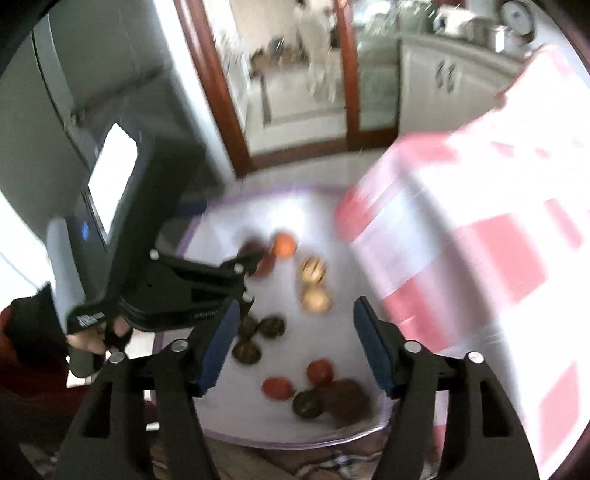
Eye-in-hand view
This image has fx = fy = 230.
Moving straight from the camera at a steady speed, which of the small orange located at (285, 245) or the red fruit located at (320, 374) would be reached later?
the small orange
If the small orange located at (285, 245) were picked up and set down right beside the red fruit located at (320, 374), would it have moved mostly toward the camera or away from the camera?
toward the camera
If the picture were flipped upside down, would the red fruit located at (320, 374) be above the small orange located at (285, 245)?
yes
If a printer prints this photo starting from its bottom edge, which of the small orange located at (285, 245) or the red fruit located at (320, 374) gets printed first?
the red fruit
